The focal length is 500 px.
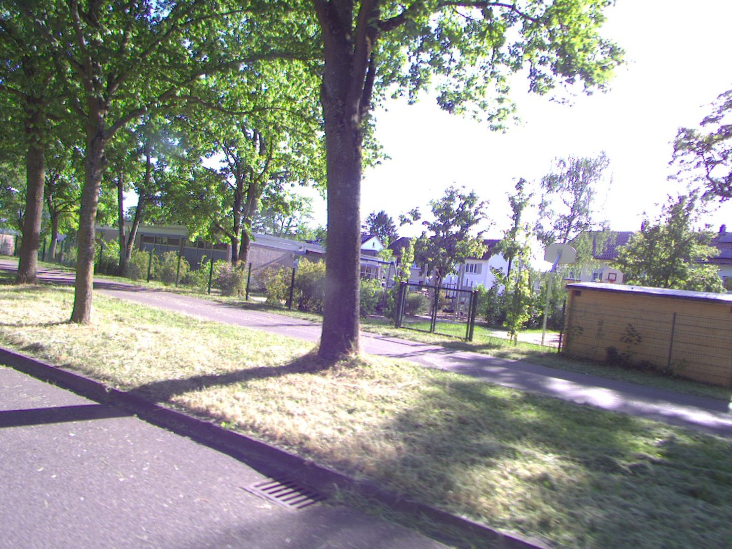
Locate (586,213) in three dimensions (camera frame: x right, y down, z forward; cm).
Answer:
(1567, -416, 3520)

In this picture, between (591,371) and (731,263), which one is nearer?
(591,371)

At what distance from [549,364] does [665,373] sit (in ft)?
9.02

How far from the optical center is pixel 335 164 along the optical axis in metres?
7.28

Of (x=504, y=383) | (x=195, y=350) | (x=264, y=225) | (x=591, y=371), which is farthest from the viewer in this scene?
(x=264, y=225)

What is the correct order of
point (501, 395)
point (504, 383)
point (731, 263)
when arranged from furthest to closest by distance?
point (731, 263), point (504, 383), point (501, 395)

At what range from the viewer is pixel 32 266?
48.4 ft

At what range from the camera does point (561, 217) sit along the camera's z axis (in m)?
35.3

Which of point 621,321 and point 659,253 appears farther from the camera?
point 659,253

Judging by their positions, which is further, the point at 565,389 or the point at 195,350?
the point at 565,389

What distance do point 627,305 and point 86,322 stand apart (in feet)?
40.1

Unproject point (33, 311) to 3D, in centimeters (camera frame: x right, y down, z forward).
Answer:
(-666, 72, 1019)

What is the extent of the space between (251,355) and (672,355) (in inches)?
390

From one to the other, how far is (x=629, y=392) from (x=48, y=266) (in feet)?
98.1

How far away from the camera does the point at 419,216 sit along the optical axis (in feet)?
136

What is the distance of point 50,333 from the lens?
7.93m

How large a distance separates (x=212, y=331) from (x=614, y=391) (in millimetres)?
7783

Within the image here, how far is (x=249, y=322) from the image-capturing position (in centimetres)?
1357

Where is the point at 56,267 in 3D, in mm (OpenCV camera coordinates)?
(-17233, -336, 28484)

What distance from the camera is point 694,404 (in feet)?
27.7

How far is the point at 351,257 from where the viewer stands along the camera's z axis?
7.33 metres

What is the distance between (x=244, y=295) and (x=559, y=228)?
76.4 ft

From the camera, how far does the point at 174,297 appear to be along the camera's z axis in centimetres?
1845
